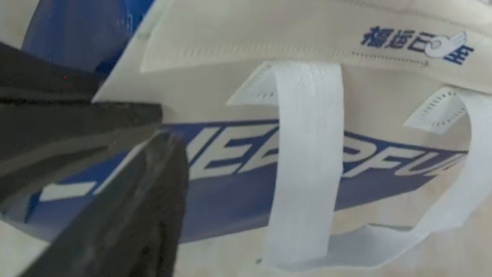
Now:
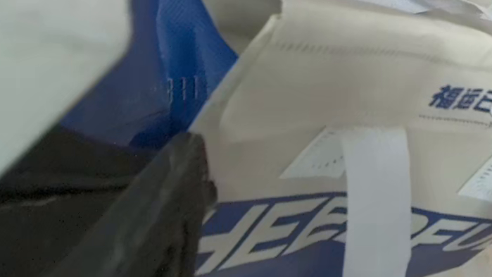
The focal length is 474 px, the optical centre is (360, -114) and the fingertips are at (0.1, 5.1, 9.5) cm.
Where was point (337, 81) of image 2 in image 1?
[261, 19]
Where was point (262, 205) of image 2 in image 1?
[212, 128]
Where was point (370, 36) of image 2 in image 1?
out of view
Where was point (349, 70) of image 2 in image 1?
[271, 8]
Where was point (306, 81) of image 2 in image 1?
[228, 17]
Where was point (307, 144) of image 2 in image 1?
[249, 74]
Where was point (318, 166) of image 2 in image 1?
[263, 95]
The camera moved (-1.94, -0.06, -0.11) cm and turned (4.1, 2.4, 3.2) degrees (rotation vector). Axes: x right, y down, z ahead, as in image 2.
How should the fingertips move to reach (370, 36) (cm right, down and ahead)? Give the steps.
Same point in image 1: out of view, so can't triangulate
Depth by eye ≈ 13.7 cm
Right of the camera ≈ 0.3 cm
Down from the camera ≈ 4.0 cm
Offset = (right, down, depth) - fingertips = (0.3, 4.0, 13.7) - (0.1, 5.1, 9.5) = (0.2, -1.1, 4.2) cm
If I closed now, would that point be between the fingertips? no
